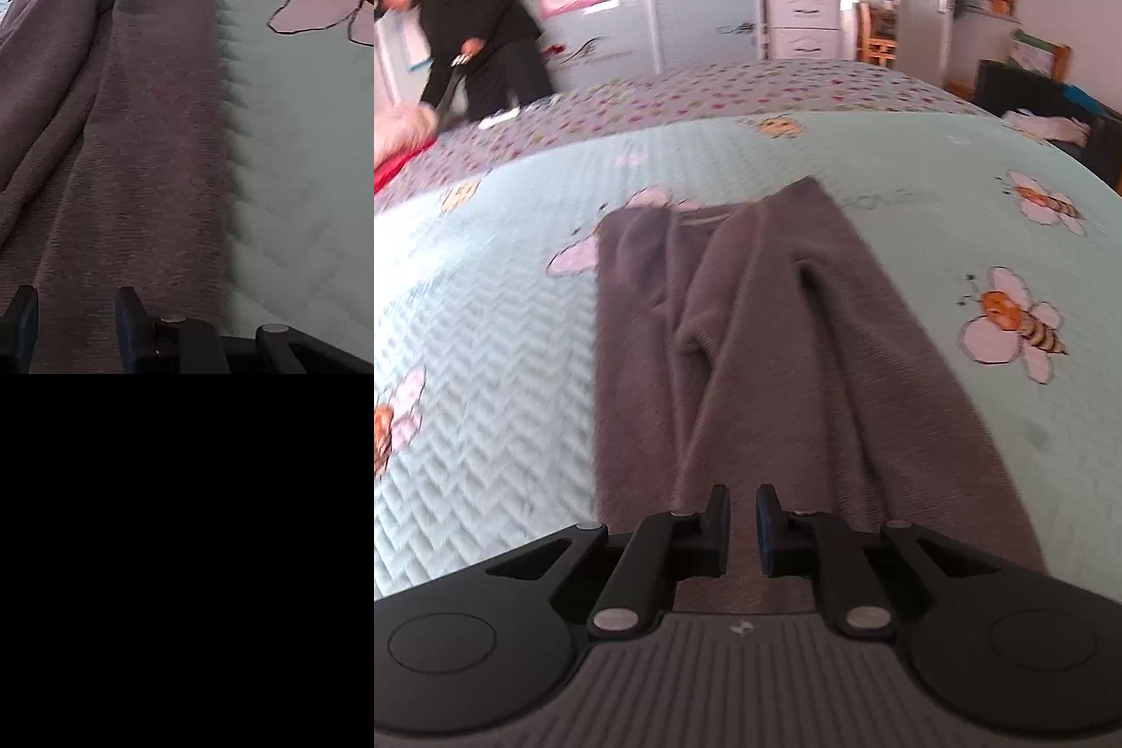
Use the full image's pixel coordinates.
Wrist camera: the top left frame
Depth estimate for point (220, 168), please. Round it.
about 19 cm

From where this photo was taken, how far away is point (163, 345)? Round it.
about 9 cm

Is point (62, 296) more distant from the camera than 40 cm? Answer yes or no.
no

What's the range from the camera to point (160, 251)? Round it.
about 17 cm

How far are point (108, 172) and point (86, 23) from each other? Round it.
about 14 cm

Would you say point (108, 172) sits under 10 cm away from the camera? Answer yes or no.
no

